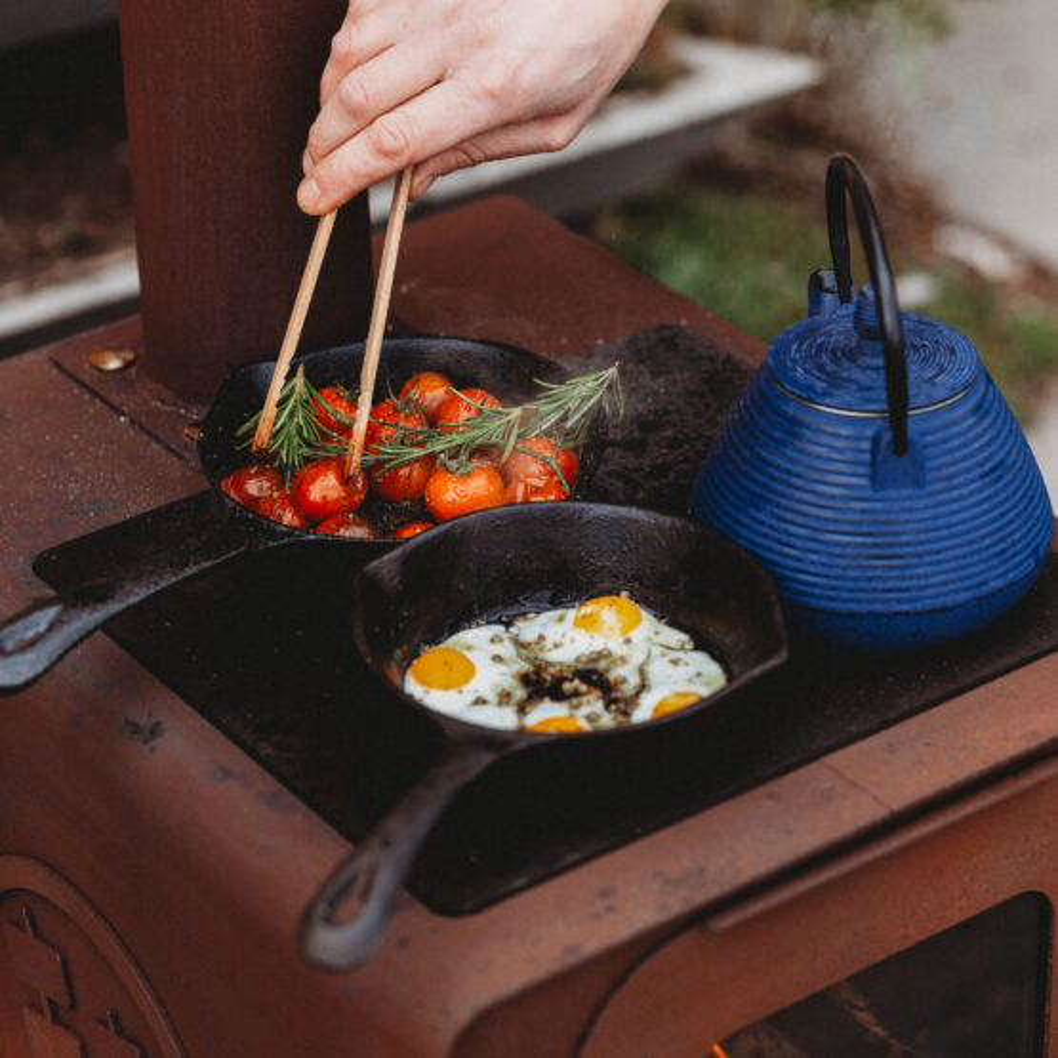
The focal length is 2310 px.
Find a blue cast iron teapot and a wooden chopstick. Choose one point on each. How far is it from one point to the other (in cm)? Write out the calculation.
Blue cast iron teapot: at (877, 464), depth ≈ 95.9 cm
Wooden chopstick: at (380, 319), depth ≈ 104.1 cm
Difference across the image ≈ 22.3 cm
Depth difference = 104.1 − 95.9 = 8.2 cm
Distance = √(difference across the image² + depth difference²) = √(22.3² + 8.2²) = 23.8 cm
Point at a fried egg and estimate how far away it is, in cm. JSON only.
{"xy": [565, 671], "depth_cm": 95.9}
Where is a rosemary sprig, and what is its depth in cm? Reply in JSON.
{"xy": [513, 426], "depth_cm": 104.8}
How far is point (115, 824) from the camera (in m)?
0.993
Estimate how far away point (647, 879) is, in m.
0.897
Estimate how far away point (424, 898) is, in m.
0.887
